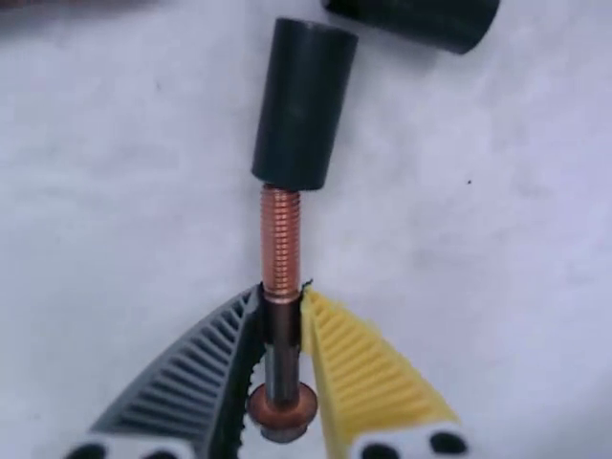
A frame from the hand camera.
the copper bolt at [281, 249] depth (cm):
10.6
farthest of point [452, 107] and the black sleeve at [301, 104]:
point [452, 107]
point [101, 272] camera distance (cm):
12.0
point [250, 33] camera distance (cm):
10.3
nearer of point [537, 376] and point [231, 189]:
point [231, 189]
